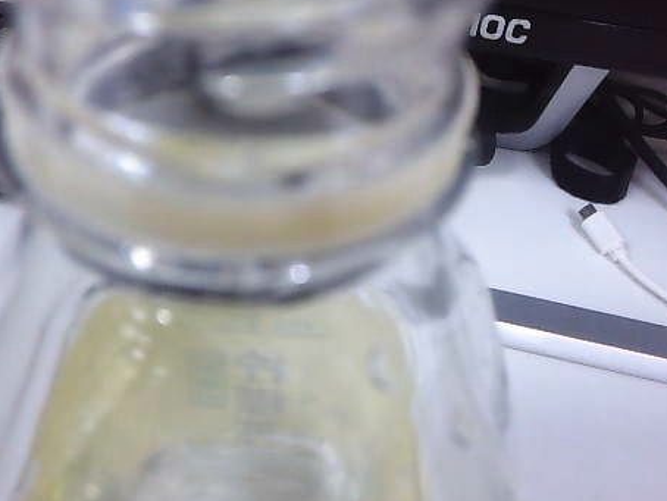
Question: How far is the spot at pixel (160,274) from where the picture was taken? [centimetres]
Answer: 26.0 centimetres

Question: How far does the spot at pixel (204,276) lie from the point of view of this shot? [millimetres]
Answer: 263 millimetres

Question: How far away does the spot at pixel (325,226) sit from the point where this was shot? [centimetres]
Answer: 28.2 centimetres

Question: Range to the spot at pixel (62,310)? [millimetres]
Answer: 239 millimetres

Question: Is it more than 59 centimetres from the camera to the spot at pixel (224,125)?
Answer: nope

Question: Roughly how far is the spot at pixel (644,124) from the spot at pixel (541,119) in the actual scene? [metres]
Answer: 0.054 metres

